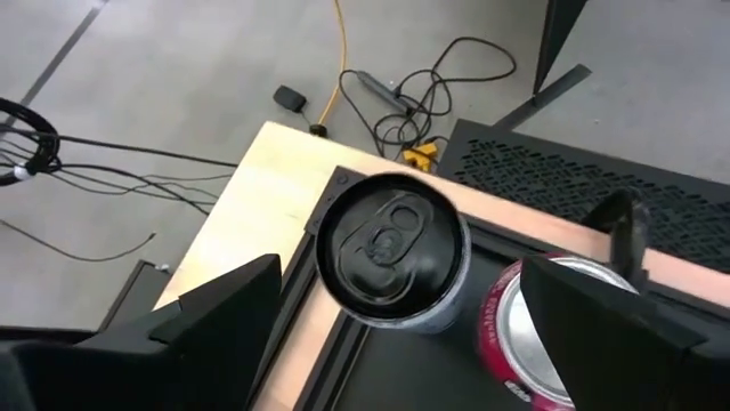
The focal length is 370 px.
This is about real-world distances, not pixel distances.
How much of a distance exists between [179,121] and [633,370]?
1774mm

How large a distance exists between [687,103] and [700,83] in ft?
0.26

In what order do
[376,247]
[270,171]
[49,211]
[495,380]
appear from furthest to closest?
[49,211] → [270,171] → [495,380] → [376,247]

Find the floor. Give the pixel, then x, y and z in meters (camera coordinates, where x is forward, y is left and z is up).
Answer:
(383,46), at (1.446, -0.059, 0.642)

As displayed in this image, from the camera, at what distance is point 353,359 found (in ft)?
0.89

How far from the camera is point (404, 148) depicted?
4.098 ft

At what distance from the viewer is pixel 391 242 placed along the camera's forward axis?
0.474ft

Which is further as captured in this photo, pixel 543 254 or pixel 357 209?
pixel 543 254

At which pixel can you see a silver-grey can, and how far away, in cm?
(392,257), 14.2 cm

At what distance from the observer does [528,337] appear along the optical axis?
0.517 ft

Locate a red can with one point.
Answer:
[522,331]

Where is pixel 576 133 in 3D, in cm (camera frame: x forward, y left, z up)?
(112.1, -63.5, 23.5)

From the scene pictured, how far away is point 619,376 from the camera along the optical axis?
7.0cm

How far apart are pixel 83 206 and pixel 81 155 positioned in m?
0.26

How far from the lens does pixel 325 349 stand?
0.883ft

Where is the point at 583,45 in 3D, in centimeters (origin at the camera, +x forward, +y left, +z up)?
(122.3, -71.8, 55.1)

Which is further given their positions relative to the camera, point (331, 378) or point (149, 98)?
point (149, 98)

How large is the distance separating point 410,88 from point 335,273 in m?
1.29

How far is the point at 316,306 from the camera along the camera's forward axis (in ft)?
0.95

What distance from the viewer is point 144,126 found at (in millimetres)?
1605
